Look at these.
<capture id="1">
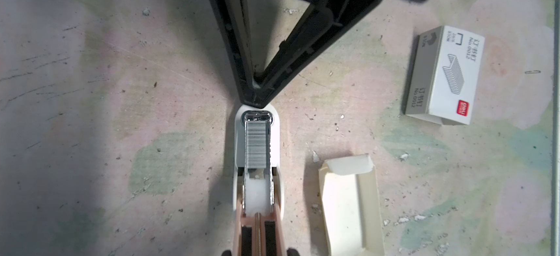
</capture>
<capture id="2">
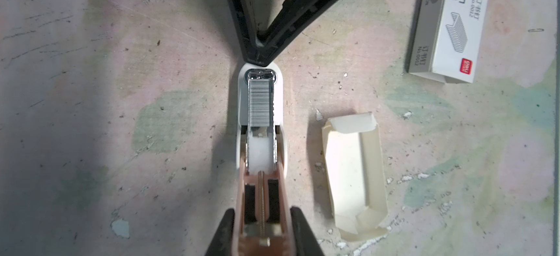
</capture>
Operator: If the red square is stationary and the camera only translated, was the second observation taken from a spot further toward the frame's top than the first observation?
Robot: no
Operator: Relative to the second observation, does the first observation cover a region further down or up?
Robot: up
